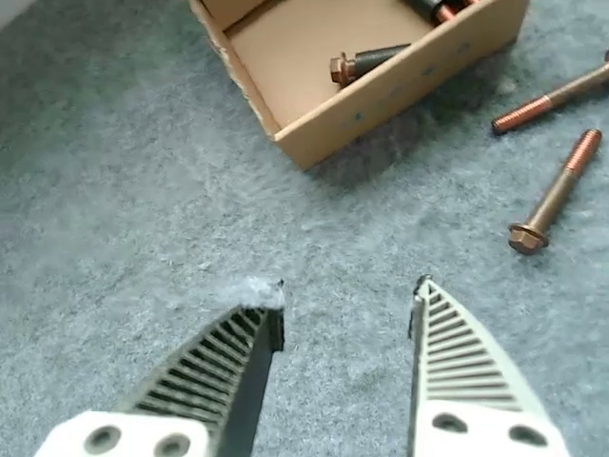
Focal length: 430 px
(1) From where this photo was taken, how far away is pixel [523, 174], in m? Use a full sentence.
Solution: Along the camera's viewing axis, pixel [523, 174] is 0.234m out.
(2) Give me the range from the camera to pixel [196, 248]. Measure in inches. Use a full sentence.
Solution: Measured from the camera, pixel [196, 248] is 11.3in away.
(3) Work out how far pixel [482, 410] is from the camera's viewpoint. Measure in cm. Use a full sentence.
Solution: From the lens, pixel [482, 410] is about 7.8cm away.
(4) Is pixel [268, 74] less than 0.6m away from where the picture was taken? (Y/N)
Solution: Y.
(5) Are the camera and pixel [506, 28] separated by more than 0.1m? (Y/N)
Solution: Y.
